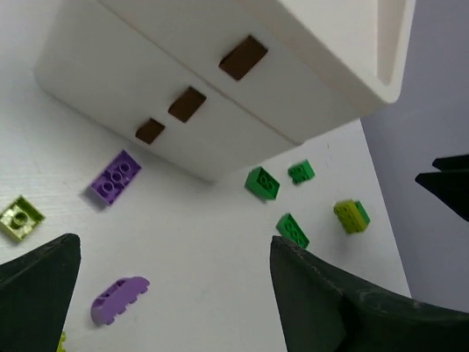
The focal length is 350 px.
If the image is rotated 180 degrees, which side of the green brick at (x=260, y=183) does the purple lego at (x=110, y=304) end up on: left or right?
right

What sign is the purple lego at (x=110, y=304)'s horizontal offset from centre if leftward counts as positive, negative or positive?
positive

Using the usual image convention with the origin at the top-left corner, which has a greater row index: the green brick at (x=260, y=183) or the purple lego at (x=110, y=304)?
the purple lego

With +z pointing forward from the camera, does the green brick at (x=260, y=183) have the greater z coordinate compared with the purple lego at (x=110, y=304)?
yes

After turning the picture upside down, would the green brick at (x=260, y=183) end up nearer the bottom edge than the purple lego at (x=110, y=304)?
yes

